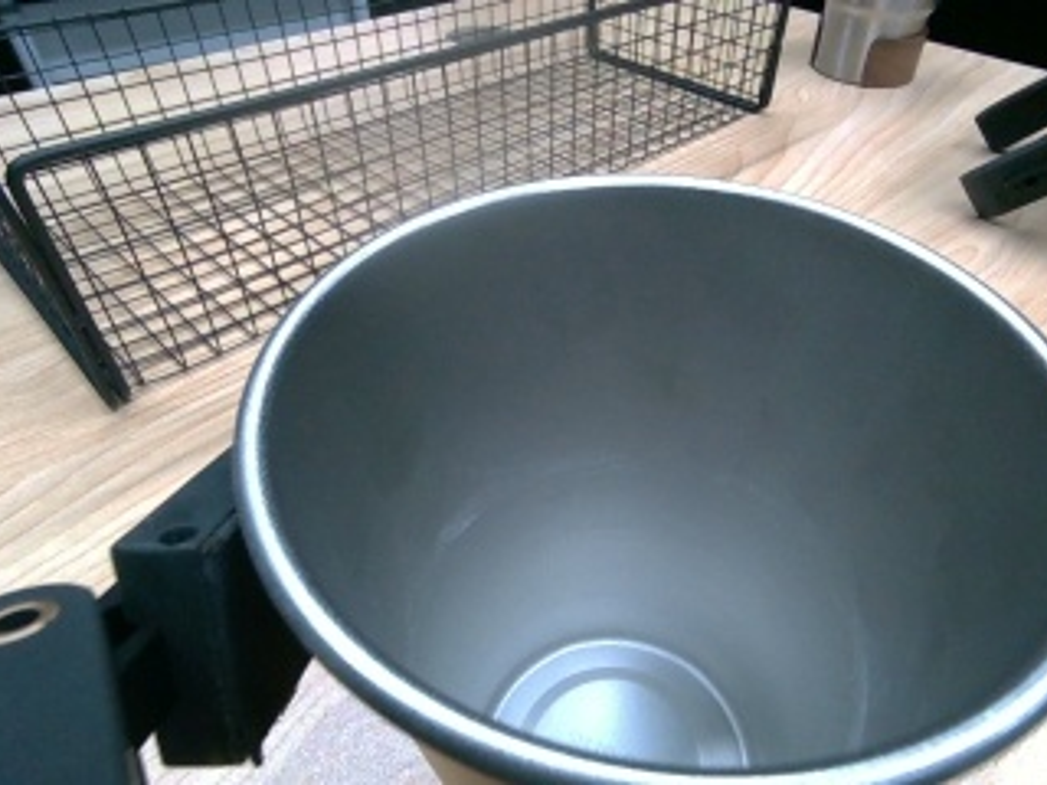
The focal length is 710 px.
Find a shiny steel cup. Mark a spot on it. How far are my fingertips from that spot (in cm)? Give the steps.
Where the fingertips would meet: at (640, 440), depth ≈ 11.4 cm
Shiny steel cup: at (871, 40), depth ≈ 44.1 cm
Forward = object depth - fingertip depth = 44.1 - 11.4 = 32.7 cm
Right of the fingertips ≈ 17.3 cm
Down from the fingertips ≈ -22.8 cm
Total distance = sqrt(forward^2 + right^2 + down^2) = sqrt(32.7^2 + 17.3^2 + (-22.8)^2) = 43.5 cm
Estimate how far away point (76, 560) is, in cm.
18.5
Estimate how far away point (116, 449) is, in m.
0.21
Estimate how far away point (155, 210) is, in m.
0.32
